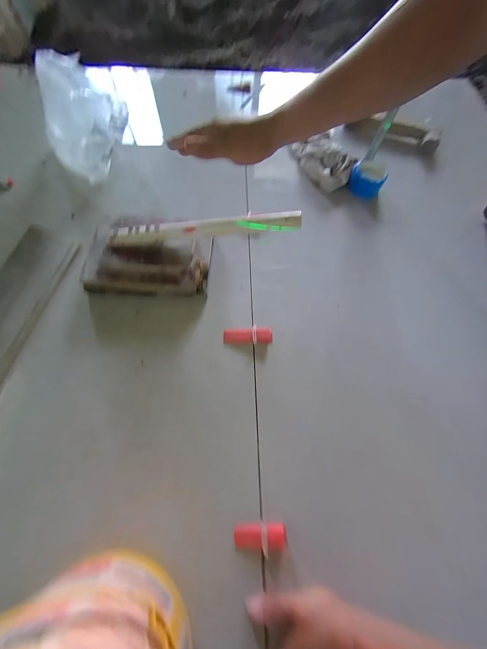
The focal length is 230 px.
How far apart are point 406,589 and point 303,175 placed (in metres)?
0.749

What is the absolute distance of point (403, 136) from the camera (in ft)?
2.023

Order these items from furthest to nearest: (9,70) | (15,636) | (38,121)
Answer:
(38,121) → (9,70) → (15,636)

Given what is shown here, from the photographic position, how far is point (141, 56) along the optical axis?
2.761ft

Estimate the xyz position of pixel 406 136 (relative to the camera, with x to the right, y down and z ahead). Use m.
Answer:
(0.443, -0.511, 0.618)

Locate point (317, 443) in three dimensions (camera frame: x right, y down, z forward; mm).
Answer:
(161, 259, 496)

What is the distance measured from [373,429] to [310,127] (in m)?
0.564

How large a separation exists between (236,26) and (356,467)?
1.477 metres

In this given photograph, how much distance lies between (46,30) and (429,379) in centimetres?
164.8

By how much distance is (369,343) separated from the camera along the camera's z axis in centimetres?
56.5

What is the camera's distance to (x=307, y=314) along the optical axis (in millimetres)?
600

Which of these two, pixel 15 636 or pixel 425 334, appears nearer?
pixel 15 636

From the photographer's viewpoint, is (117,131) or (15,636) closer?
(15,636)

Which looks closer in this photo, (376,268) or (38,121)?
(376,268)

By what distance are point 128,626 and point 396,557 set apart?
354 millimetres

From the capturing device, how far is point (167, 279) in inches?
15.78

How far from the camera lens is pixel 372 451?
46.5 cm

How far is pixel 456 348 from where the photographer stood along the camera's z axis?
19.51 inches

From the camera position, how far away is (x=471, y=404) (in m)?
0.455

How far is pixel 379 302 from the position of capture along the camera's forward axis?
1.826ft

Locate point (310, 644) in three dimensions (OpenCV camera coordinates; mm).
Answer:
(71, 341, 242)

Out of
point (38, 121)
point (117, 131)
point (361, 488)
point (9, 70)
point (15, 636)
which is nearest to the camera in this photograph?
point (15, 636)

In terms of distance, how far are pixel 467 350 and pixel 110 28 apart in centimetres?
144.1
